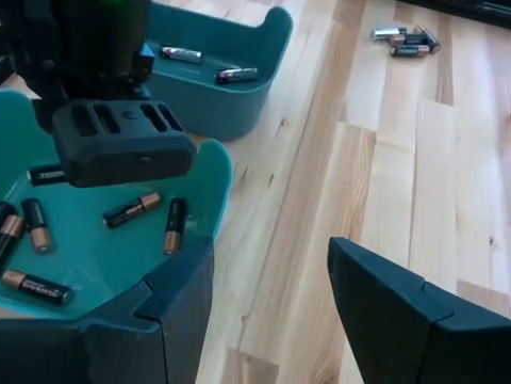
Question: If this photo were rotated 360 degrees, which side would the teal bin seen at x=101, y=260 be on, right or left?
Answer: left

Question: If you swept your gaze across the photo from one side edge to the other, which edge, right or left, should you start from to reach the teal bin seen at x=101, y=260 as early as possible?
Answer: left

Question: If this photo were cropped to just its right half, would most of the silver battery seen at x=169, y=52 survive the crop?
Answer: no

Question: Would the horizontal pixel coordinate of the centre be larger than that of the silver battery seen at x=169, y=52?
Answer: yes

